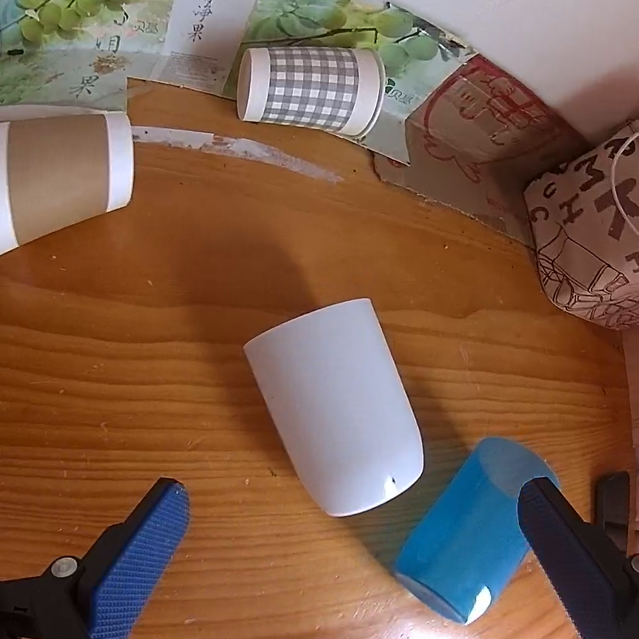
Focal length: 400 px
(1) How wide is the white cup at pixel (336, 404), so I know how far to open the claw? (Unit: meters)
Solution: Roughly 0.061 m.
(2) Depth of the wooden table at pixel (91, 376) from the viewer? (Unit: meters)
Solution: Roughly 0.160 m.
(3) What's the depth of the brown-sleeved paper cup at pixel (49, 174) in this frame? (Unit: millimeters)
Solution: Roughly 118 mm.
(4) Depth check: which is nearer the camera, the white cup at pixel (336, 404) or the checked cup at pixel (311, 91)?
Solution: The white cup.
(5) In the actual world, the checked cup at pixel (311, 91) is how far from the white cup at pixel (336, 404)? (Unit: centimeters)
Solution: Roughly 18.5 cm.
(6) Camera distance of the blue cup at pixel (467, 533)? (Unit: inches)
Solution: Roughly 7.4 in.
